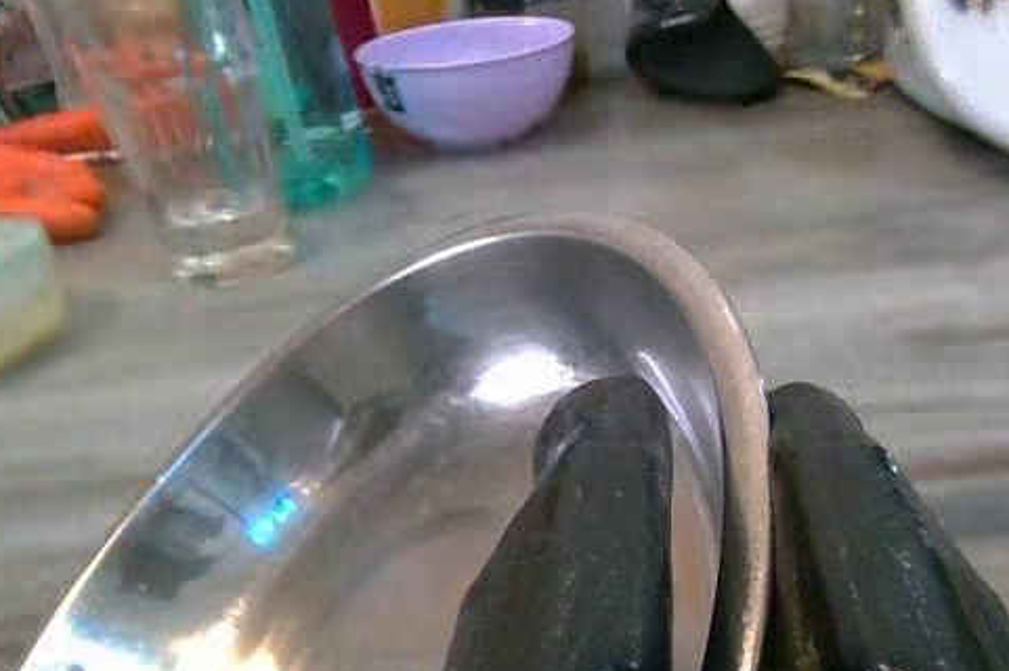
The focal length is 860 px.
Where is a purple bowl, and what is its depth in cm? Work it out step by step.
Position in the image: (466, 84)
Endpoints: (372, 94), (570, 72)
Size in pixels = sqrt((570 - 372)**2 + (94 - 72)**2) = 199 px
Real size ~ 12.2 cm
Distance from the camera = focal length * real size / size in pixels = 860 * 12.2 / 199 = 52.7 cm
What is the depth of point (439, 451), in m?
0.180
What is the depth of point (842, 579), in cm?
6.6
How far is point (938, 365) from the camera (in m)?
0.289
